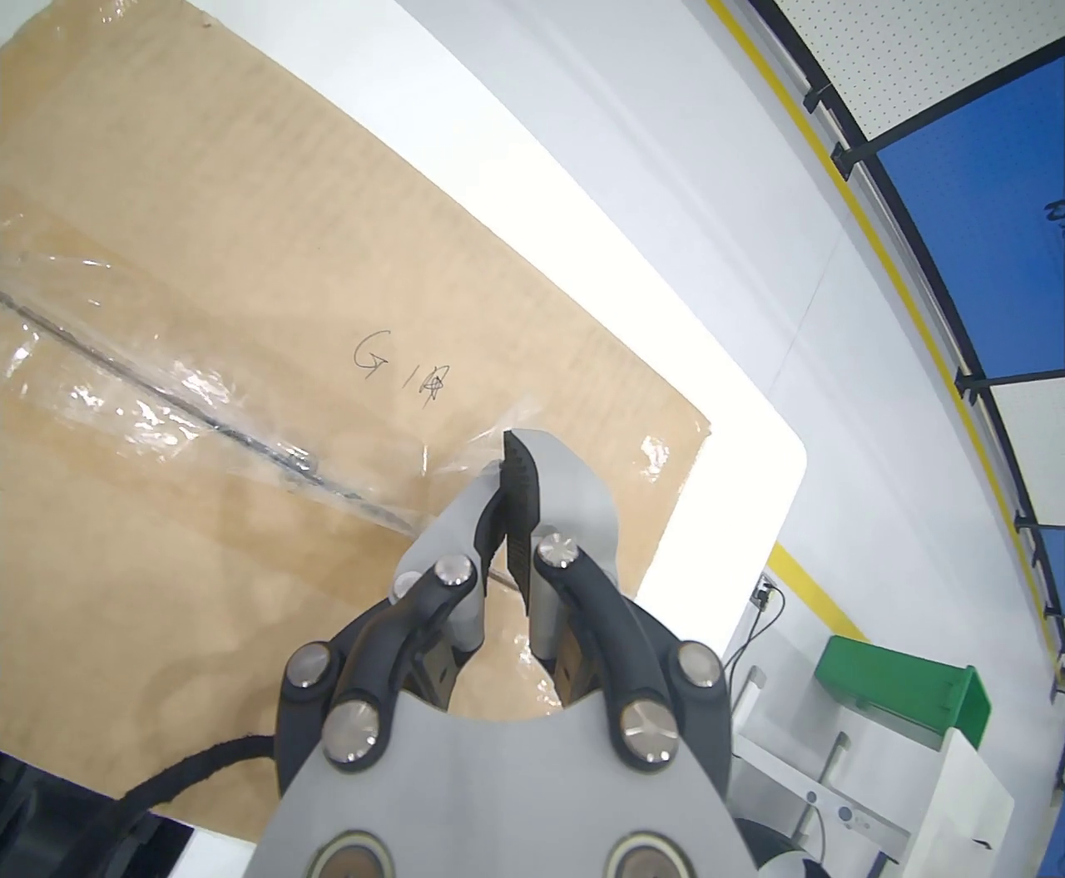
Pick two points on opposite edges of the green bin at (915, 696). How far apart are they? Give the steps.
Physical size: about 25.1 cm
Edges: (894, 730), (911, 655)
Apparent size = sqrt((911 - 894)^2 + (730 - 655)^2) = 77 px
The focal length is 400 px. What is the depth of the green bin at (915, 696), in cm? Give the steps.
Distance = focal length * physical size / apparent size = 400 * 25.1 / 77 = 130.4 cm
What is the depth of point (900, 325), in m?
1.823
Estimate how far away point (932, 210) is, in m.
1.623
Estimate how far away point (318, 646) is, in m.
0.073
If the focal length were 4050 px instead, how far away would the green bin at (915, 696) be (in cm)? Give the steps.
Distance = focal length * physical size / apparent size = 4050 * 25.1 / 77 = 1320.2 cm
